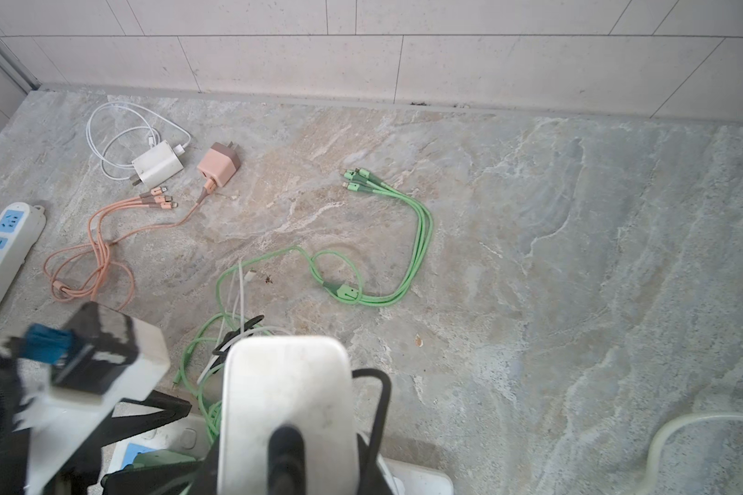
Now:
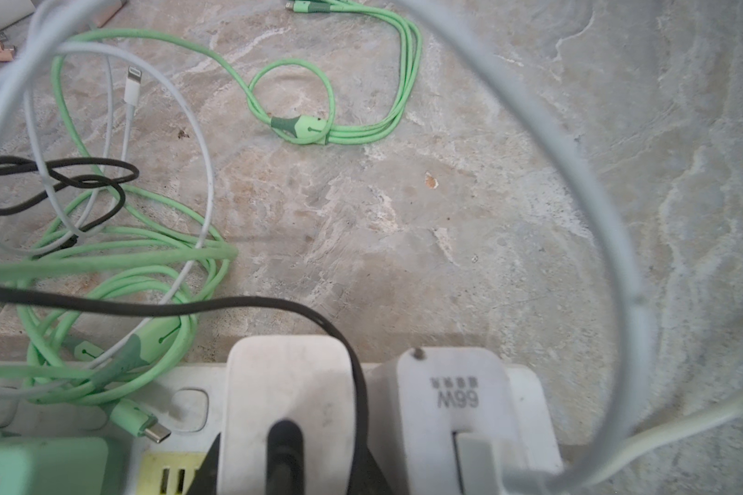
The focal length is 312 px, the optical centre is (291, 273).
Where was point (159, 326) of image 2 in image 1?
hidden
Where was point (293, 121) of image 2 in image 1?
[336, 287]
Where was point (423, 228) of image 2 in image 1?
[407, 374]
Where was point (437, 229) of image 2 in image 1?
[416, 377]
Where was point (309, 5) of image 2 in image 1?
[358, 187]
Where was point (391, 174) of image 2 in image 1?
[393, 331]
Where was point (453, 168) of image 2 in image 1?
[435, 333]
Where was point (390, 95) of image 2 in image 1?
[402, 270]
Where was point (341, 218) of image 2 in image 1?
[357, 357]
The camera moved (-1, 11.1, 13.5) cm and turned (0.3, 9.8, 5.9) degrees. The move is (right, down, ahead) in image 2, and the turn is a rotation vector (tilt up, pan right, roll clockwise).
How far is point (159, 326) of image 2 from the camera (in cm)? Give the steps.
Same point in image 1: hidden, so can't triangulate
Estimated depth ~ 13.7 cm
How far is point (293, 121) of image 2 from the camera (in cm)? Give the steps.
Same point in image 1: (336, 287)
Lens distortion: small, but non-square pixels can throw off triangulation
Estimated depth ~ 21.3 cm
